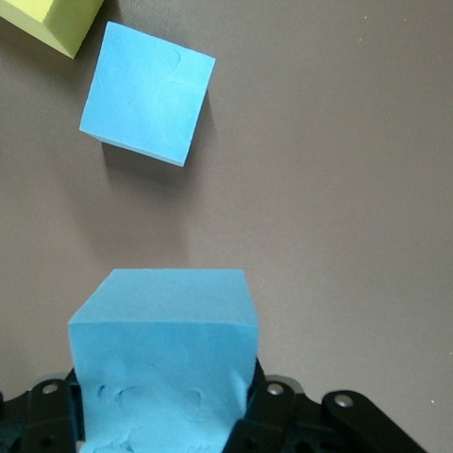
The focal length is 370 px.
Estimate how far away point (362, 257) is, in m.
0.278
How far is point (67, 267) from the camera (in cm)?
26.8
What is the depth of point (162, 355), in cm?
11.4
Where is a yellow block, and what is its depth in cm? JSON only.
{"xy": [58, 23], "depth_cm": 20.5}
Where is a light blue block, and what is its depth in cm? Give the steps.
Location: (151, 80)
Opposite edges: (128, 148), (163, 39)
Apparent span = √((163 - 128)² + (148 - 39)²) = 114 px
Physical span ≈ 6.1 cm
Depth = focal length · physical span / apparent span = 370 · 6.1 / 114 = 19.8 cm
